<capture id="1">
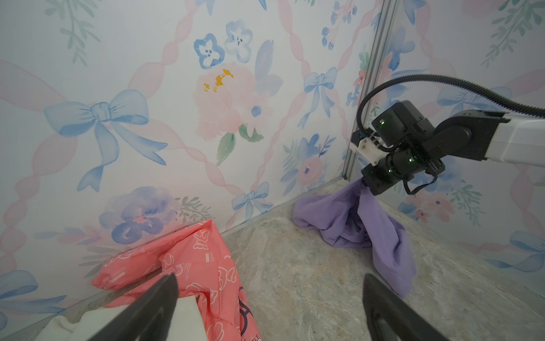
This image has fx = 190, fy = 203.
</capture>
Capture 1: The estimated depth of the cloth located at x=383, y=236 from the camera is 18.8 in.
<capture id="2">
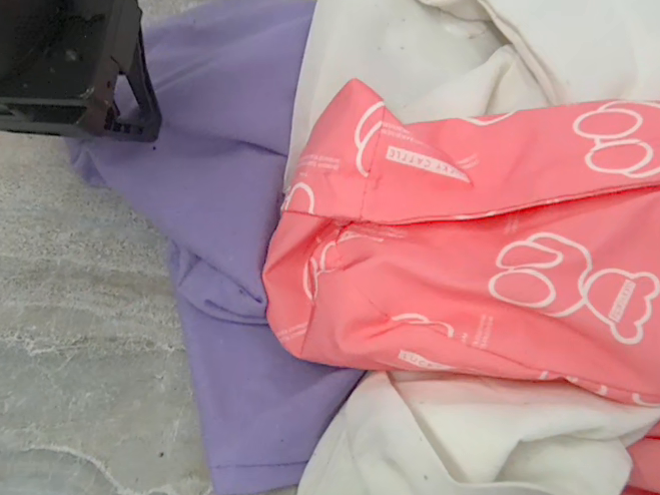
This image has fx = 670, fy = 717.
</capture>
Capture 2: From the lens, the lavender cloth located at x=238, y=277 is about 12.5 in away.
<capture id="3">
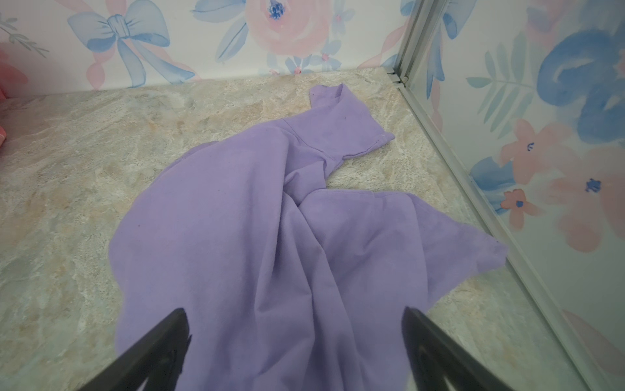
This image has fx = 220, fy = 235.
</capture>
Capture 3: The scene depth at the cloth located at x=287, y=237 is 8.1 in.
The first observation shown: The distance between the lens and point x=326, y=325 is 15.8 in.
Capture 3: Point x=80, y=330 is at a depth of 7.7 in.
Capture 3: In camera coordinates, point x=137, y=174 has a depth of 11.4 in.
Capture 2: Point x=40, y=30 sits 9.8 in from the camera.
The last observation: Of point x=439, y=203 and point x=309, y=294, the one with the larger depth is point x=439, y=203.
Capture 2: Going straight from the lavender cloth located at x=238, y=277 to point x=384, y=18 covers 6.8 in.
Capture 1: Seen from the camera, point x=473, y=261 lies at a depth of 20.8 in.
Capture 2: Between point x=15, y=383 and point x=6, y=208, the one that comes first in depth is point x=15, y=383.
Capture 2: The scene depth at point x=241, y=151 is 14.0 in.
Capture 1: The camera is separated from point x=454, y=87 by 21.3 in.
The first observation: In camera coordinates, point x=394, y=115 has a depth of 13.7 in.
